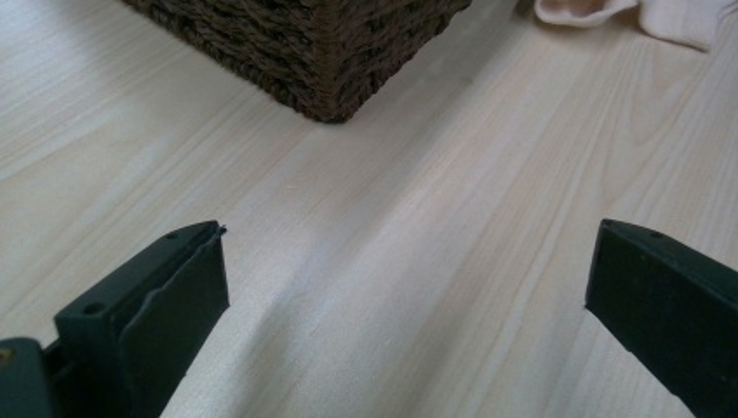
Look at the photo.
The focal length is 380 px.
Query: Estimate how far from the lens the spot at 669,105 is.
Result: Its depth is about 18.4cm.
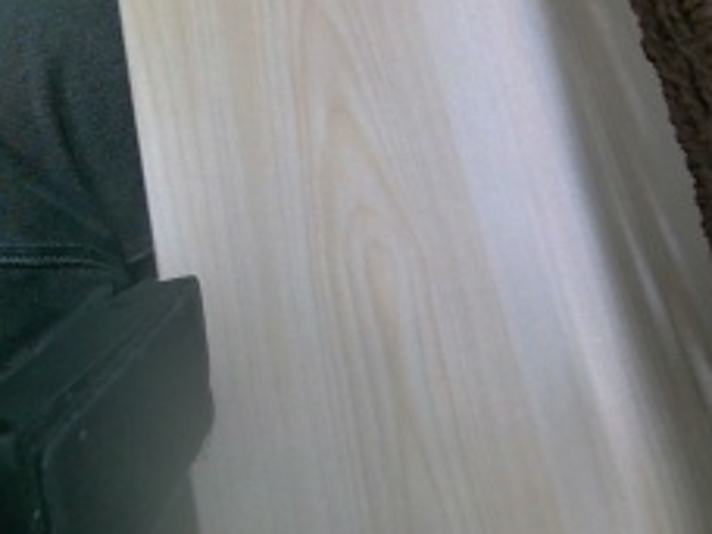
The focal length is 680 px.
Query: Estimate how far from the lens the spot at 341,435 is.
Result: Its depth is about 21.3cm.
